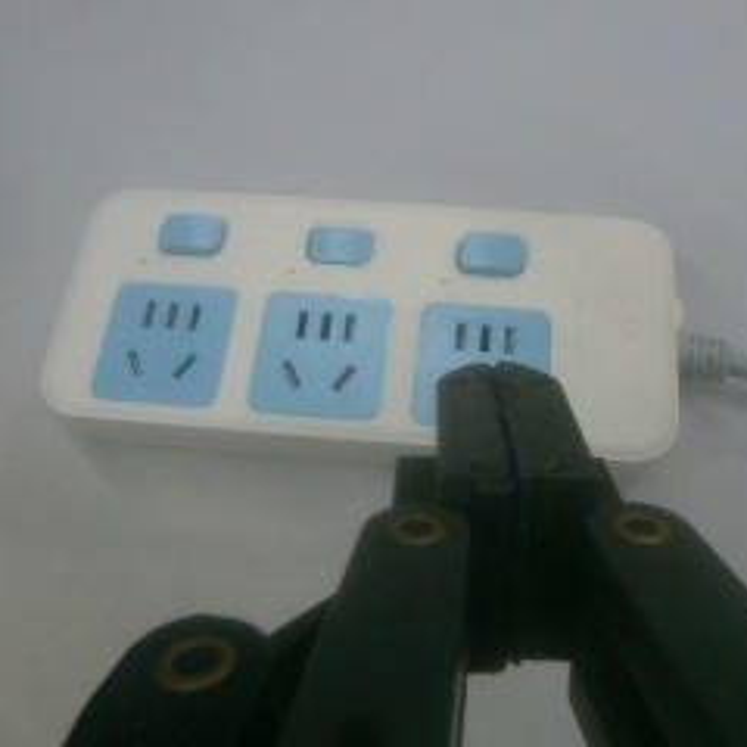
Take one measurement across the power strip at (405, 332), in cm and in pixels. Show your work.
Physical span: about 16.5 cm
Edge pixels: (60, 312), (672, 349)
Span in pixels = sqrt((672 - 60)^2 + (349 - 312)^2) = 613 px
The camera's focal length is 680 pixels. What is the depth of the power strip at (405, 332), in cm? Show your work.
Distance from the camera = focal length * physical span / span in pixels = 680 * 16.5 / 613 = 18.3 cm
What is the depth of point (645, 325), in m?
0.178
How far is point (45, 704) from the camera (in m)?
0.176
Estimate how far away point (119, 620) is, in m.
0.184
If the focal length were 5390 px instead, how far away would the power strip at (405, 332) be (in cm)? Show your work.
Distance from the camera = focal length * physical span / span in pixels = 5390 * 16.5 / 613 = 145.1 cm
